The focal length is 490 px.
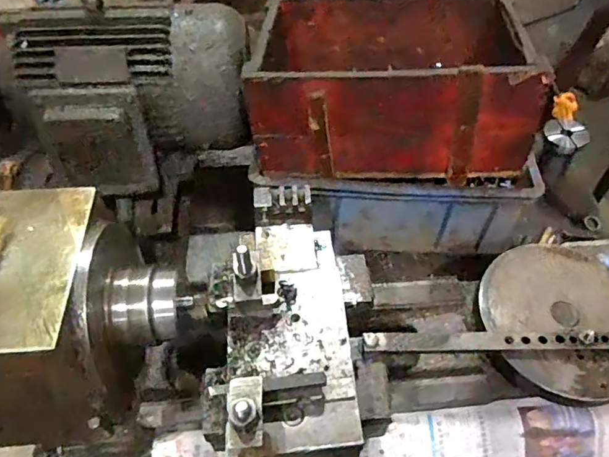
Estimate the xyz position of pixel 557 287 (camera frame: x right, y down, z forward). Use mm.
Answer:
(298, 69, 559)

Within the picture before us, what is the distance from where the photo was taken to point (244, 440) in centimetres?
36.6

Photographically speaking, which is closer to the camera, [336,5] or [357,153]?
[357,153]

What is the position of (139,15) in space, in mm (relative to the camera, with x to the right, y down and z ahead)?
(-210, -273, 657)

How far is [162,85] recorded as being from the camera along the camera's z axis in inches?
25.22

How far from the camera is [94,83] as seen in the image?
61.1 cm

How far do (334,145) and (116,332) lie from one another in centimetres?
36.1

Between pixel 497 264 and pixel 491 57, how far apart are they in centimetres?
38.2

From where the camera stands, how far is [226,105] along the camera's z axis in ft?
2.255

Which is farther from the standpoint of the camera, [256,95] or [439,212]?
[439,212]

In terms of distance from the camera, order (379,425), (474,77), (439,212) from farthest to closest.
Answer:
(439,212)
(474,77)
(379,425)

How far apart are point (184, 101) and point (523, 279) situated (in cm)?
48.2

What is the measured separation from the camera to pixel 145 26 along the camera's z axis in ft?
2.125

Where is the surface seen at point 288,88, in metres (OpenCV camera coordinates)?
(-0.019, -0.174, 0.624)

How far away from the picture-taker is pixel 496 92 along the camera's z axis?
0.559m

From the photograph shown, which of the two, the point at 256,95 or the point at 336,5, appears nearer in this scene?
the point at 256,95

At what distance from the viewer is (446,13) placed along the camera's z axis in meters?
0.760

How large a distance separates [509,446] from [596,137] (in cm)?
228.6

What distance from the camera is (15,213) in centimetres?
42.1

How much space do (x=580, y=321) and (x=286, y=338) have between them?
33.3 cm

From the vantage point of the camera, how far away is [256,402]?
1.260ft

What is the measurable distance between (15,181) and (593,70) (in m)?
2.279

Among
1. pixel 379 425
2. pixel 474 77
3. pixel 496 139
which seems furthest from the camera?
pixel 496 139
